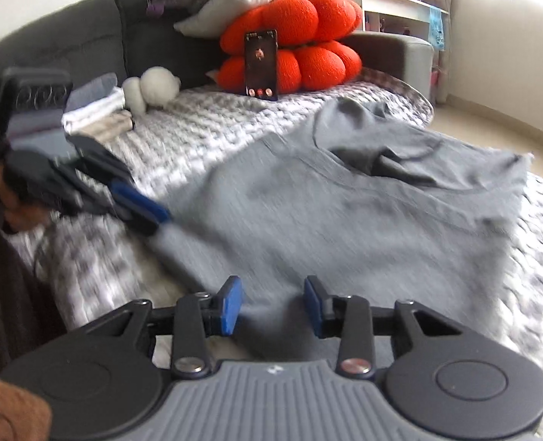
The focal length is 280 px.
Prompt: Which has more distance from the camera: the point at x=221, y=355 or the point at x=263, y=97?
Response: The point at x=263, y=97 is more distant.

Prompt: The point at x=463, y=97 or the point at x=411, y=120, farther from camera?
Response: The point at x=463, y=97 is more distant.

Prompt: Distance between the point at x=221, y=355 and the point at x=463, y=97 please
Response: About 89.4 in.

Prompt: At what distance from the camera does the point at x=411, y=322 appear?
Response: About 2.8 in.

Prompt: camera to the point at x=412, y=351 distance pls
Response: Looks like 2.2 in.

Prompt: What's the distance between the point at x=263, y=97 and the point at x=411, y=120?
Response: Estimated: 13.5 in.

